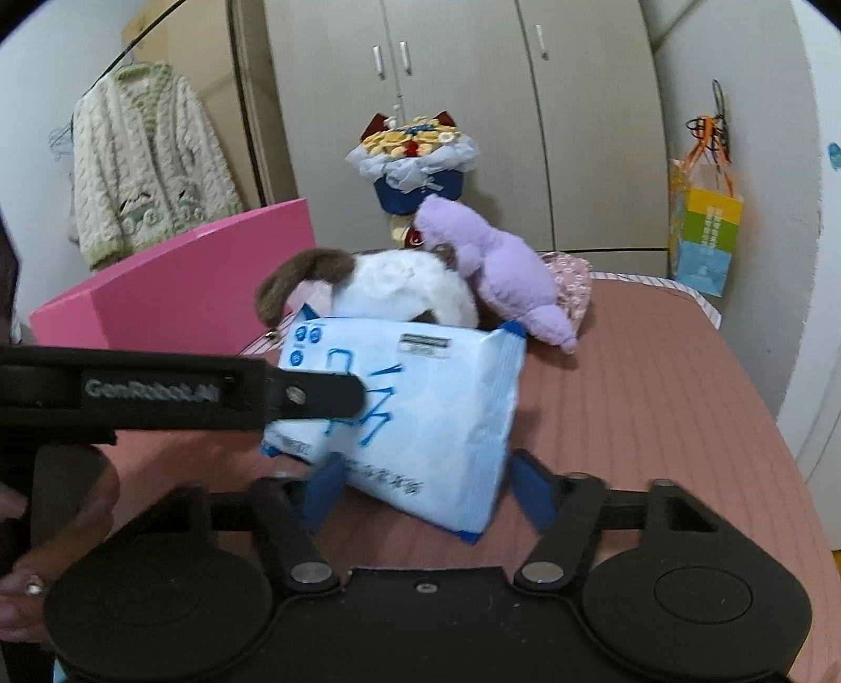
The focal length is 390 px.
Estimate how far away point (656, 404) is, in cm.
18.7
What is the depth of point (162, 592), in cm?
4.4
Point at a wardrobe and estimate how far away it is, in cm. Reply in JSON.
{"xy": [553, 84], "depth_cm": 75.9}
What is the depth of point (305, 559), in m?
0.06
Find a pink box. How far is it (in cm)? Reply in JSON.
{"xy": [182, 295], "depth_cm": 25.4}
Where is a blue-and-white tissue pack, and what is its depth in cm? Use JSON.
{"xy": [427, 444], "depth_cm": 14.2}
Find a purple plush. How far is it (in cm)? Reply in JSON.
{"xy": [512, 280], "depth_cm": 21.5}
